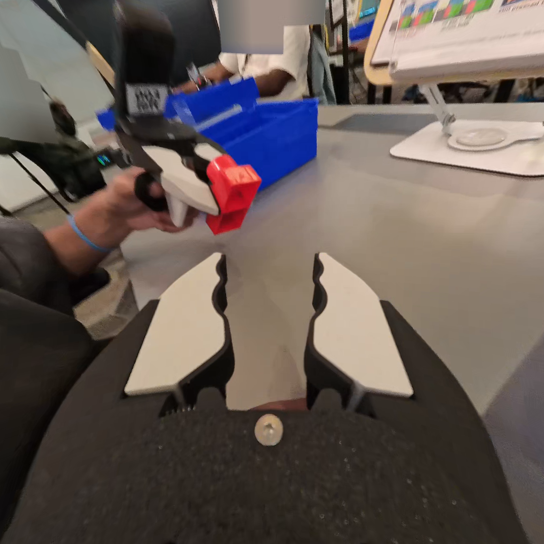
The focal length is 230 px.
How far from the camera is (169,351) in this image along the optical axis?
7.0cm

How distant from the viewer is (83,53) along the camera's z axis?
10.748ft

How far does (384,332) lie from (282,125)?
432mm

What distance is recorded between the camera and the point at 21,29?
116.60 inches

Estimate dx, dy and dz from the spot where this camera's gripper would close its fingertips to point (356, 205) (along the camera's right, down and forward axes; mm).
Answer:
(127, -89, 198)

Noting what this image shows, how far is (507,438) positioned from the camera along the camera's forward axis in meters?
0.138

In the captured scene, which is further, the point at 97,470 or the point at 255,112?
the point at 255,112

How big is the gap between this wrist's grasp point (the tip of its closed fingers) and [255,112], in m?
0.571

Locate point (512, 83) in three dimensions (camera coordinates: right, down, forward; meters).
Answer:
(1.742, -1.364, 1.653)

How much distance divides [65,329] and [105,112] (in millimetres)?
1273

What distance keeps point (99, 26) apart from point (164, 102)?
3.942 metres

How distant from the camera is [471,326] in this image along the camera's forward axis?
18.6cm

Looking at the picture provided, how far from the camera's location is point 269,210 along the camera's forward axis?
394mm

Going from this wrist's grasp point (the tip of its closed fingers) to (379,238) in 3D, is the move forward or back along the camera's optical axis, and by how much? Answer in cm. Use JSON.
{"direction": "forward", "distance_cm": 13.7}

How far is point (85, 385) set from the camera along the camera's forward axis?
0.061m

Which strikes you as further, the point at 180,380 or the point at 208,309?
the point at 208,309

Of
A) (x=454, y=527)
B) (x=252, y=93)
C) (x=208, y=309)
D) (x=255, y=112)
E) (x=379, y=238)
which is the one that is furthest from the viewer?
(x=252, y=93)

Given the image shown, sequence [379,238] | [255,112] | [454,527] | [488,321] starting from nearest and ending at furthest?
1. [454,527]
2. [488,321]
3. [379,238]
4. [255,112]

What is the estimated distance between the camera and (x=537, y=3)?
22.1cm

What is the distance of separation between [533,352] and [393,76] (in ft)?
1.234

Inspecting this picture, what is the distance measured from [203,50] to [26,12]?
2.236 metres

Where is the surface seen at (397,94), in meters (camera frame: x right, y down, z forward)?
(1.658, -2.344, 3.019)

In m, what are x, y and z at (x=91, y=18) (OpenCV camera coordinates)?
(-1.998, -2.804, 2.525)

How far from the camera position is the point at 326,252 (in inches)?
11.34

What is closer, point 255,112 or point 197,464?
point 197,464

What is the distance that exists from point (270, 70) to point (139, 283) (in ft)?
4.121

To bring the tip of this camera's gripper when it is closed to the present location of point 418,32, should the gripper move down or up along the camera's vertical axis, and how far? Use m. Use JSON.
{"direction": "up", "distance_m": 0.307}
